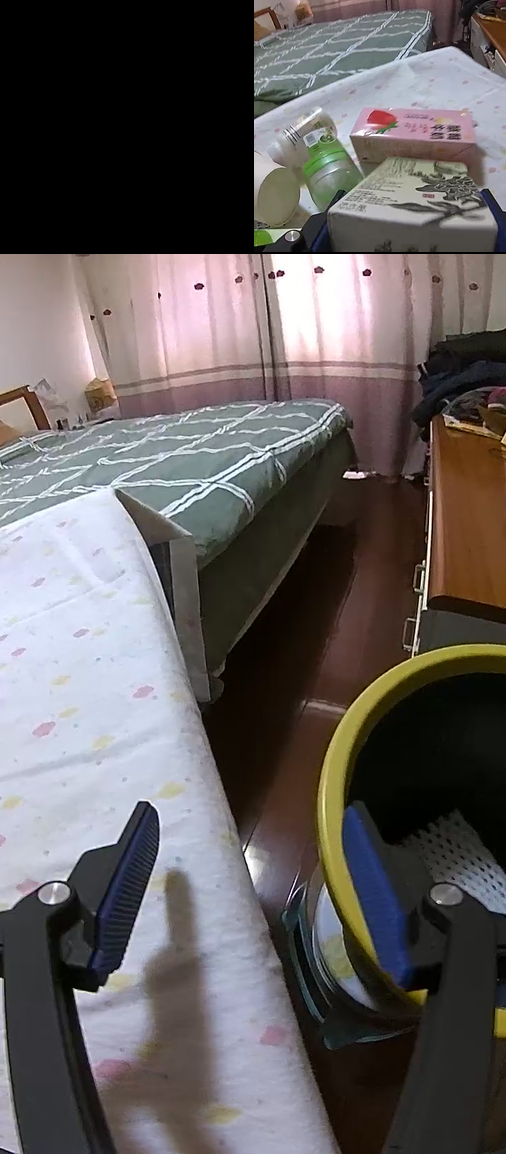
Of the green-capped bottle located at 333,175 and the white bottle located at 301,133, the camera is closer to the green-capped bottle.
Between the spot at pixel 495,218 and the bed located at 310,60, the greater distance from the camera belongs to the bed located at 310,60.
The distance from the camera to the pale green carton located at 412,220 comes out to 7.8 cm.
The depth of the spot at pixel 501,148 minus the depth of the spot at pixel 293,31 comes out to -210.4 cm.
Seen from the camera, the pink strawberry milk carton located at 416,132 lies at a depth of 19.6 cm.
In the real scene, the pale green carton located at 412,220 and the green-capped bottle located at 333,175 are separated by 10.4 cm, point to point.
